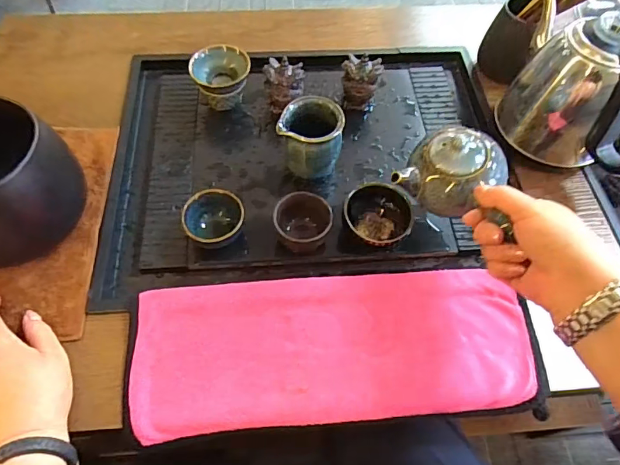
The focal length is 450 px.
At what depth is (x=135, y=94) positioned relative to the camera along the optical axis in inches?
23.83

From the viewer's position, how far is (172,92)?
622 mm

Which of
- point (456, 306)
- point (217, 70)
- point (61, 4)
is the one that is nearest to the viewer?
point (456, 306)

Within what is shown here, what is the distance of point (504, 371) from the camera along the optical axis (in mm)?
418

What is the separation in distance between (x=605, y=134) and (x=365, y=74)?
27.5 centimetres

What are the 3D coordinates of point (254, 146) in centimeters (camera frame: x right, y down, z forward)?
(-7.0, -10.9, 56.8)

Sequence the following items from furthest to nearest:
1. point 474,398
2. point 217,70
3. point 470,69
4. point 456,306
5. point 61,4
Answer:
point 61,4
point 470,69
point 217,70
point 456,306
point 474,398

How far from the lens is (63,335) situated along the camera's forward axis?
1.386 ft

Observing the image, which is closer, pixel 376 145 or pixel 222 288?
pixel 222 288

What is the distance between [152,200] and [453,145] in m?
0.333

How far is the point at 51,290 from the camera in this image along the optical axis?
446 mm

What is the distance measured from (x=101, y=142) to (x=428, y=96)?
0.434 meters

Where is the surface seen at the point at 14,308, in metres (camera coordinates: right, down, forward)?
(-0.287, 0.074, 0.434)

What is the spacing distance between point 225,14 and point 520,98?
45.4cm

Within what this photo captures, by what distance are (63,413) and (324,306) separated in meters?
0.242

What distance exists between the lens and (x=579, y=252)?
0.304 meters

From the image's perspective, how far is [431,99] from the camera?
61.7 centimetres

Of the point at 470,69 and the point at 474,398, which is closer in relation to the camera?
the point at 474,398

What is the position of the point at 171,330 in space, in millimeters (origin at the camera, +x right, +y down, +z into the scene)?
(-131, 93, 424)

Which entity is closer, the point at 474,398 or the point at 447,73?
the point at 474,398

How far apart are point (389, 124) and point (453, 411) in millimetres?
362

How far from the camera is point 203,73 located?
564 millimetres

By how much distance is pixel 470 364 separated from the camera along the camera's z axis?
422 mm
